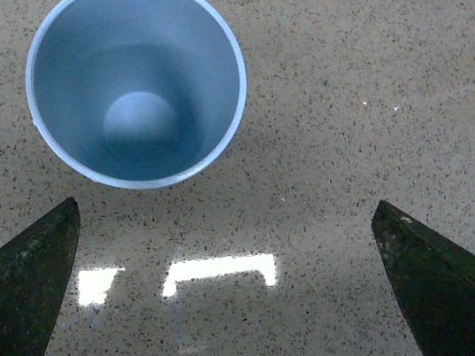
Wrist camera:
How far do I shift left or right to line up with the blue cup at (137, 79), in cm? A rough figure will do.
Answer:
4 to the left
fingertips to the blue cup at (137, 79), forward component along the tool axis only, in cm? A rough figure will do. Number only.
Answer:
13
